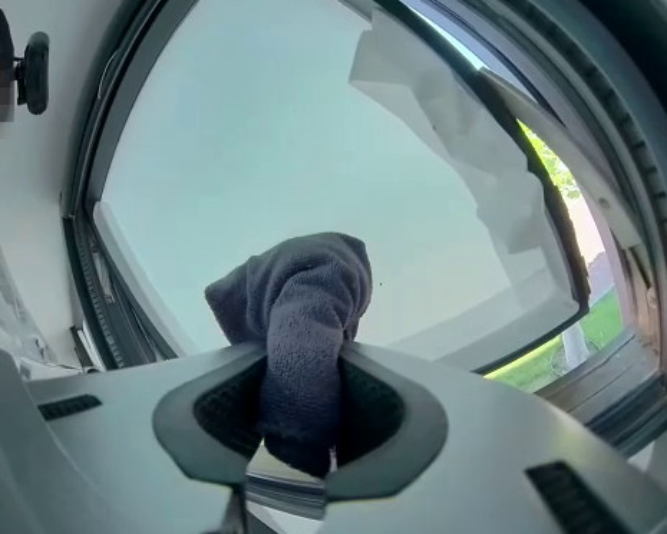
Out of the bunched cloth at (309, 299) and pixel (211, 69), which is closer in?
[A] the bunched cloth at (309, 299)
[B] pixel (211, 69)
A
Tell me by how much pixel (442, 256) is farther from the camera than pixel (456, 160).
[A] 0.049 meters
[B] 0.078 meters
B
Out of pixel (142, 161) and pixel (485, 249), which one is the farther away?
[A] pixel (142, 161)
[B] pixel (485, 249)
A
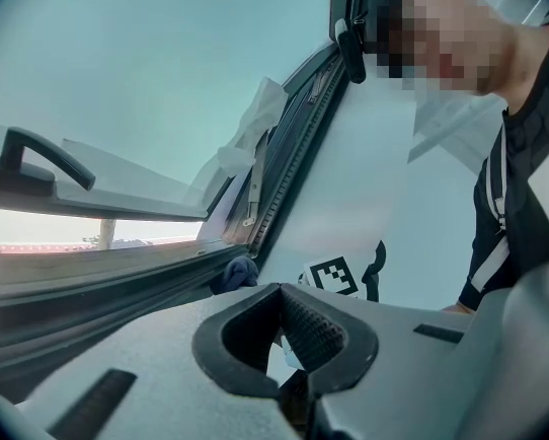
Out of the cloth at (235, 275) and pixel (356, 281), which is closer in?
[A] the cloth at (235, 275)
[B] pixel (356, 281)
B
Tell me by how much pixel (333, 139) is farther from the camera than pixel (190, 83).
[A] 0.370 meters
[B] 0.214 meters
B
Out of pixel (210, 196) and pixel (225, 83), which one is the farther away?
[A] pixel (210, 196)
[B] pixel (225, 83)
A
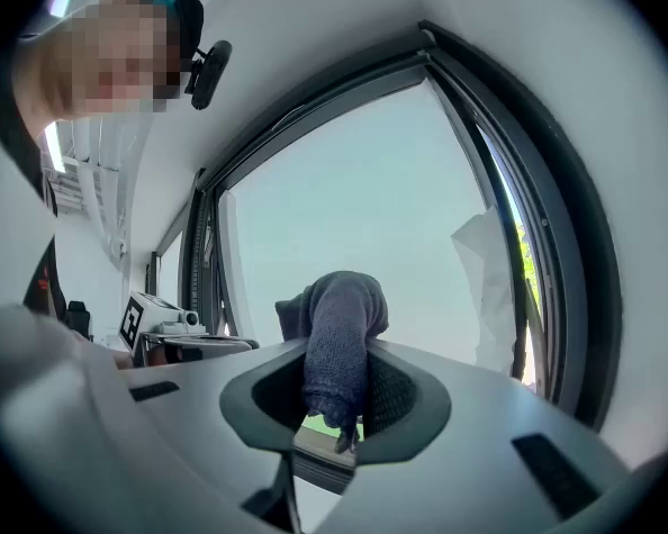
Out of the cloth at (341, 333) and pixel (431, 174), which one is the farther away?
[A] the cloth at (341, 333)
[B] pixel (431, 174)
B
